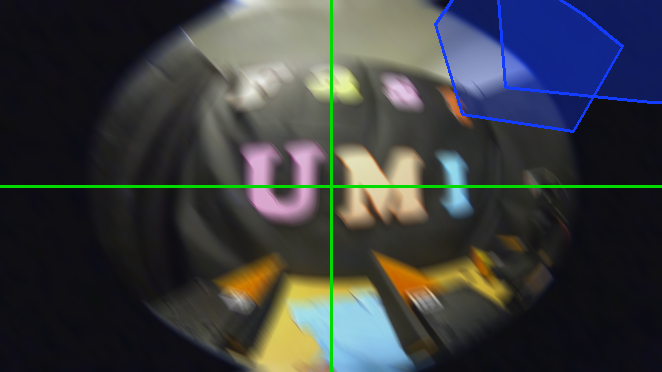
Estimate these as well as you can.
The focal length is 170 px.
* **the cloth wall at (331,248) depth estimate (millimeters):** 578
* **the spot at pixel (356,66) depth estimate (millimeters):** 687
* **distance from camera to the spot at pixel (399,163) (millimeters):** 597
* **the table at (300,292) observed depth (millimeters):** 490
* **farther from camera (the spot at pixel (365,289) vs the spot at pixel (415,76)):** spot at pixel (415,76)
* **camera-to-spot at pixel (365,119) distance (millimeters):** 634
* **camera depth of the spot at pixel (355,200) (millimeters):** 581
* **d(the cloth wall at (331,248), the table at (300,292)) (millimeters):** 232
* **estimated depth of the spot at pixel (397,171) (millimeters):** 593
